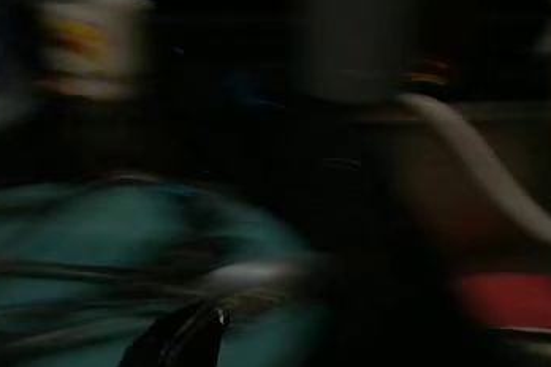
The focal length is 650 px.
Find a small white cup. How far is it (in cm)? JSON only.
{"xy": [95, 29], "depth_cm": 54.8}
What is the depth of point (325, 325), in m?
0.294
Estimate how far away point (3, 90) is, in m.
0.507
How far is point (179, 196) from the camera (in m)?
0.365
